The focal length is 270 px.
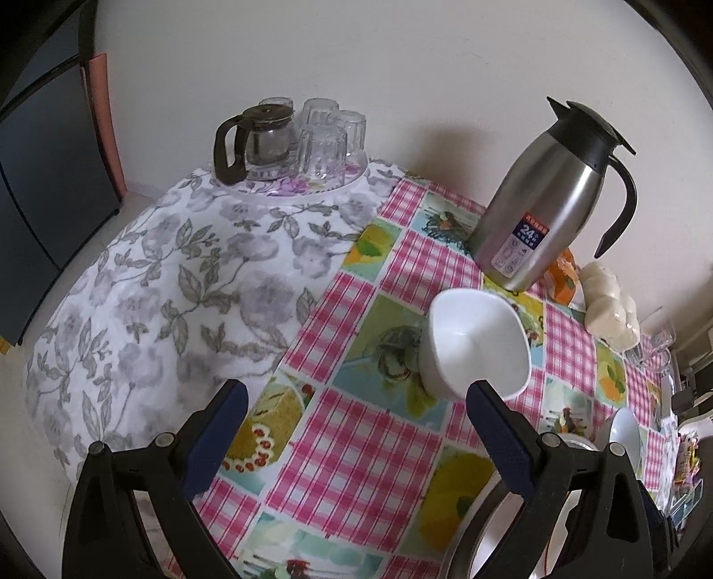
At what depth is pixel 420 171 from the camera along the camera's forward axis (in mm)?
474

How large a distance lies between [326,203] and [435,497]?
0.386 meters

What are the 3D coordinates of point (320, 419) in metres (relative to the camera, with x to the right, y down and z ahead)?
(-0.030, 0.099, 0.224)

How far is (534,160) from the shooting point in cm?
23.0

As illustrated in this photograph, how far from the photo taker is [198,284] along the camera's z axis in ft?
0.892

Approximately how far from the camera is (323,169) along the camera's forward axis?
356 millimetres

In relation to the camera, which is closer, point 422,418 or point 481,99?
point 422,418

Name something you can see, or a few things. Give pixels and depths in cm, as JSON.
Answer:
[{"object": "squarish white bowl", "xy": [479, 348], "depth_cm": 28.3}]

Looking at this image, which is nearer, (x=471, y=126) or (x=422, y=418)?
(x=422, y=418)

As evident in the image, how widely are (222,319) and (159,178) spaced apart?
954 mm

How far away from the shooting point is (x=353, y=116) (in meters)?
0.367

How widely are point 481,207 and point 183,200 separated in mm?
511

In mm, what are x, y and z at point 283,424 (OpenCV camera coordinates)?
(-63, 103, 216)

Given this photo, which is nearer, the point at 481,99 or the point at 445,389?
the point at 445,389

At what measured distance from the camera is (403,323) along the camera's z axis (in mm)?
289

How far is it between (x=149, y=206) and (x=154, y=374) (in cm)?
28.6

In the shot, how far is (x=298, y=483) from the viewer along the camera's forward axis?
190 millimetres

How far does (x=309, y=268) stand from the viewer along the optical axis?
0.309 m
